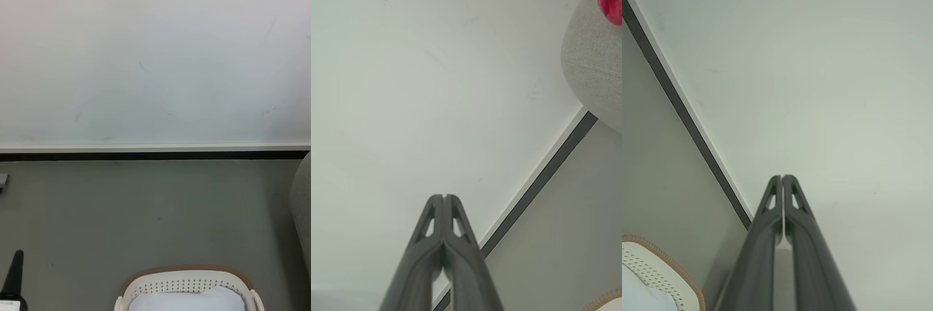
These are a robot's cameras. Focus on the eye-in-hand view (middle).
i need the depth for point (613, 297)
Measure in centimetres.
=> 37 cm
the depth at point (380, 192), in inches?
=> 30 in
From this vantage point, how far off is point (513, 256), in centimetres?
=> 82 cm
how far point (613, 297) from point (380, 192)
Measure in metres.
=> 0.63 m
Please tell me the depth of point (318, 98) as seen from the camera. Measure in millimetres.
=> 632 mm
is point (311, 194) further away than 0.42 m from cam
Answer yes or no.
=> yes
